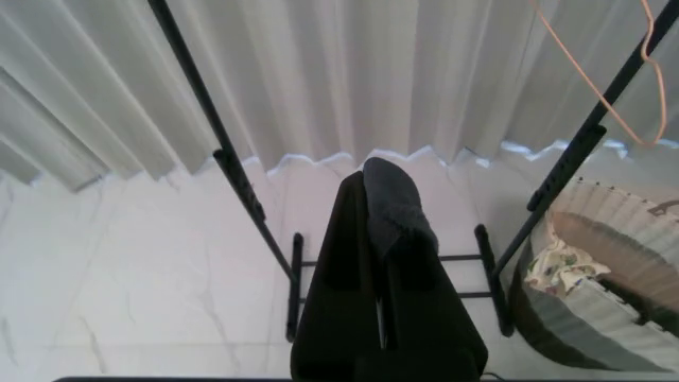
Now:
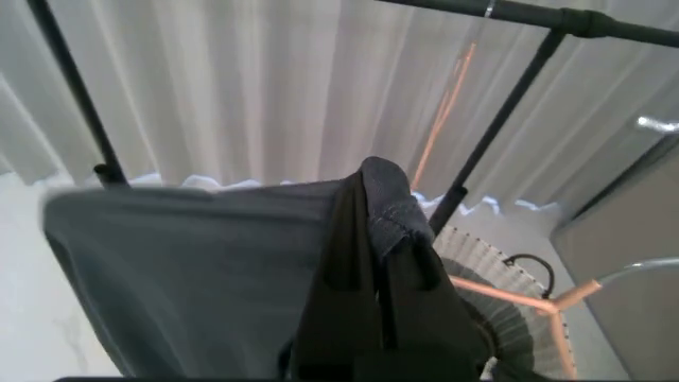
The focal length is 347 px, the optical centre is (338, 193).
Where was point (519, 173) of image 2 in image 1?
[655, 106]
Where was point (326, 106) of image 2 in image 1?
[413, 64]
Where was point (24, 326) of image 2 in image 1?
[173, 298]
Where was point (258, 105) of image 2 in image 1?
[343, 75]
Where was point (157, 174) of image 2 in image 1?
[256, 157]
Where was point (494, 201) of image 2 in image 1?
[620, 144]
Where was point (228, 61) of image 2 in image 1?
[310, 34]
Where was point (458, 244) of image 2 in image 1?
[585, 196]
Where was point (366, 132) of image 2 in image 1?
[460, 85]
